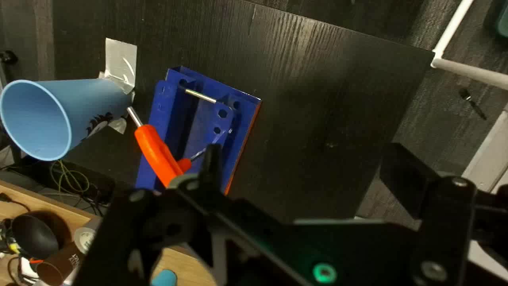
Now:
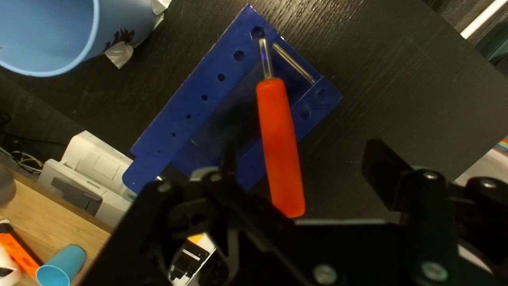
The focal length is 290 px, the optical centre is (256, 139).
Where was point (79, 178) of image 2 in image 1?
hidden
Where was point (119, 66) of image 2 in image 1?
[122, 133]
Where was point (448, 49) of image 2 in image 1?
[329, 39]
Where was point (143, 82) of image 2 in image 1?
hidden
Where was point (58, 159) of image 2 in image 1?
hidden
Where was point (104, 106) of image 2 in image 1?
[124, 160]
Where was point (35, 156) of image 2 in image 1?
hidden
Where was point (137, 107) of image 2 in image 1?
hidden
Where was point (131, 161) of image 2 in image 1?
hidden
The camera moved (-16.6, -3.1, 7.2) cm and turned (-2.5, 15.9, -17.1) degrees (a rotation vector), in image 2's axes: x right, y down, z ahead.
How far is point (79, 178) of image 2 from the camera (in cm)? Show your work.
Same point in image 1: hidden, so can't triangulate
Depth ≈ 122.7 cm
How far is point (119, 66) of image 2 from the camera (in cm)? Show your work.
Same point in image 1: (122, 133)
Lens distortion: small
With the camera's turn undone = (122, 133) rotated by (2.5, -15.9, 17.1) degrees = (19, 57)
Shift in x = 19 - 119 = -100 px
Pixels from centre = 19 - 256 = -237 px
Depth = (focal length · move right - pixels from centre · move ahead) / shift = (290 · (-16.6) - (-237) · 7.2) / (-100) = (-4814 - (-1706.4)) / (-100) = -3107.6 / (-100) = 31.1 cm
